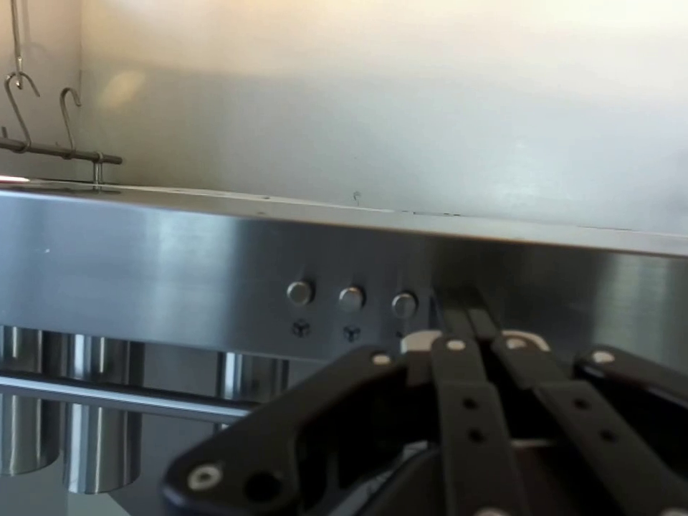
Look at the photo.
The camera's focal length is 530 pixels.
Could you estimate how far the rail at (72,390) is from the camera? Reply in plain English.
The rail at (72,390) appears at a camera distance of 22.5 cm.

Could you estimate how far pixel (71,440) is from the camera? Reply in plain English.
Pixel (71,440) appears at a camera distance of 23.6 cm.

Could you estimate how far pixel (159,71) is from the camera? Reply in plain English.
Pixel (159,71) appears at a camera distance of 68.8 cm.

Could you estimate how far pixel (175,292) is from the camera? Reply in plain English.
Pixel (175,292) appears at a camera distance of 18.8 cm.

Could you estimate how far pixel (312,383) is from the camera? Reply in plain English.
Pixel (312,383) appears at a camera distance of 11.0 cm.

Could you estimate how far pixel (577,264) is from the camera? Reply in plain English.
Pixel (577,264) appears at a camera distance of 16.8 cm.

